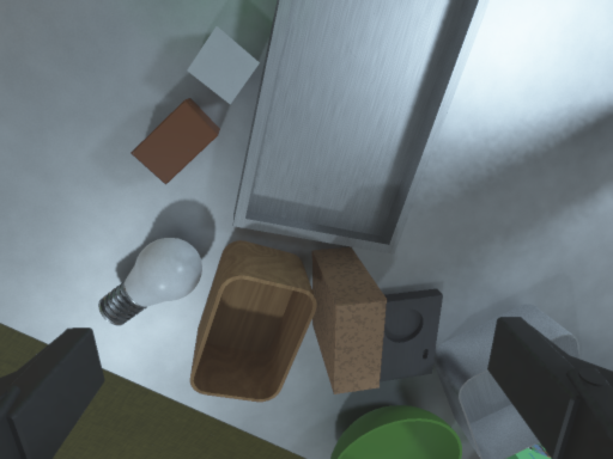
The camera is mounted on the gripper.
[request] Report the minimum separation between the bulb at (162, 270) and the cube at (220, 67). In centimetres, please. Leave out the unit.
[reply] 10.2
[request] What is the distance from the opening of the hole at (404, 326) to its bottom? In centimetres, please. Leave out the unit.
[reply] 0.6
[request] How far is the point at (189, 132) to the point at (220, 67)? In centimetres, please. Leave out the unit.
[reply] 4.2
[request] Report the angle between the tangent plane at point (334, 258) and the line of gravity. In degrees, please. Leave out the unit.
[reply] 0
